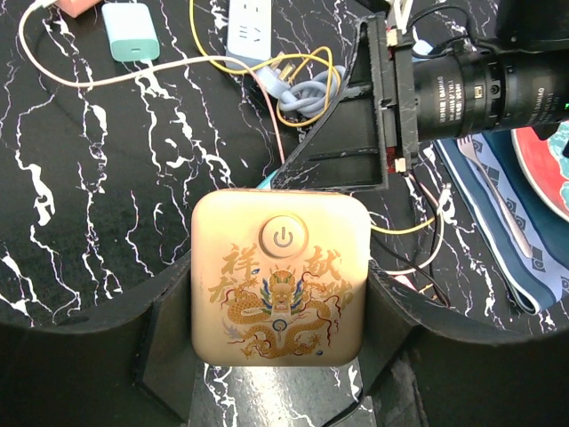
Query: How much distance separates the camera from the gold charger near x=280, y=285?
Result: That's 10.6 cm.
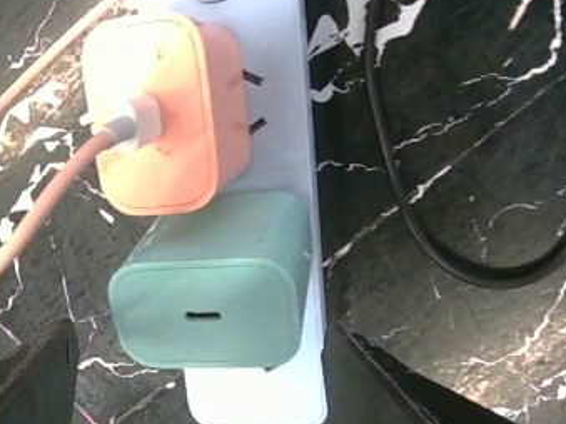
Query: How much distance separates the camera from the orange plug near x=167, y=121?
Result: That's 13.7 cm.
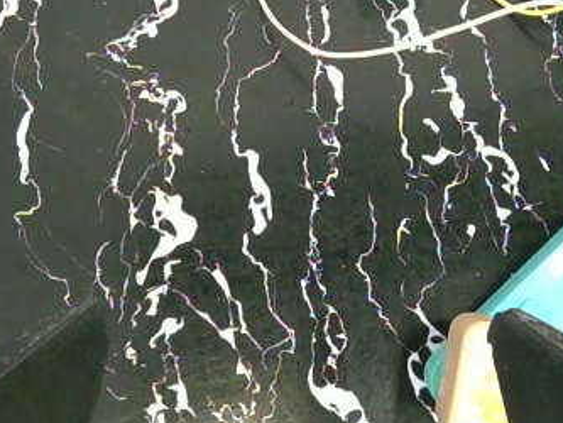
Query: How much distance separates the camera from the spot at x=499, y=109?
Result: That's 39.2 cm.
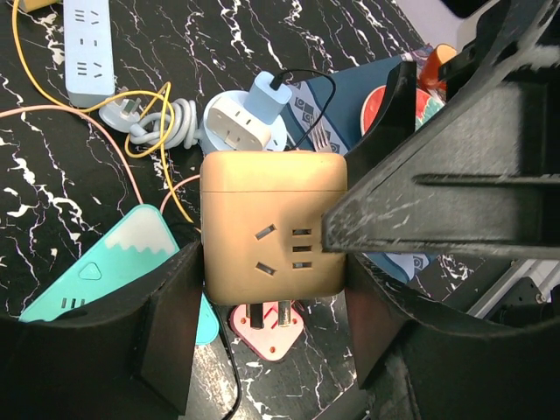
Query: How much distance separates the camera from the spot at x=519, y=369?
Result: That's 4.9 cm.
